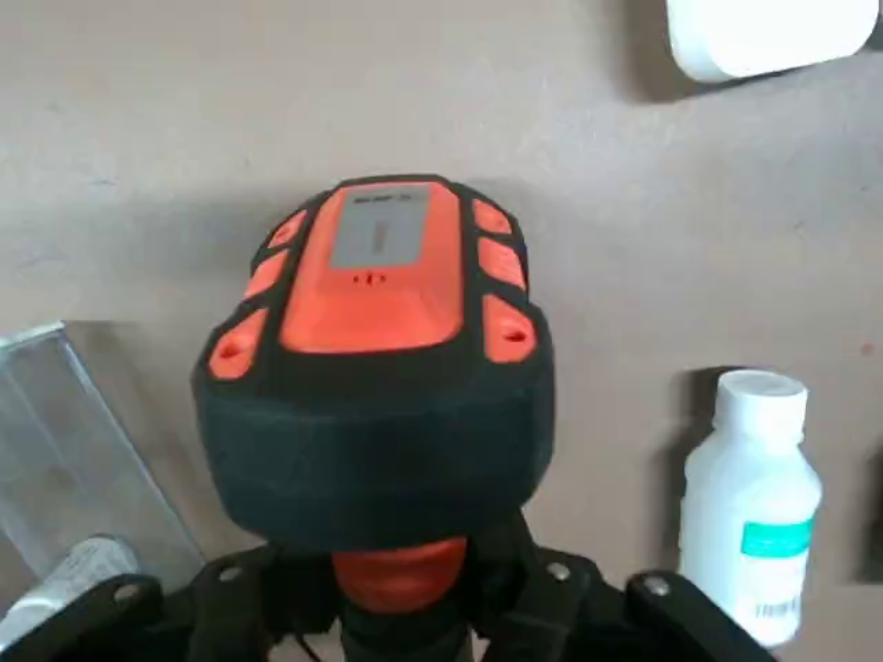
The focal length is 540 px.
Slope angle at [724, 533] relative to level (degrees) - 47°
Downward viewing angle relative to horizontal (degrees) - 74°
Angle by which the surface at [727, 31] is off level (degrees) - 18°
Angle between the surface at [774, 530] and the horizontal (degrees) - 9°
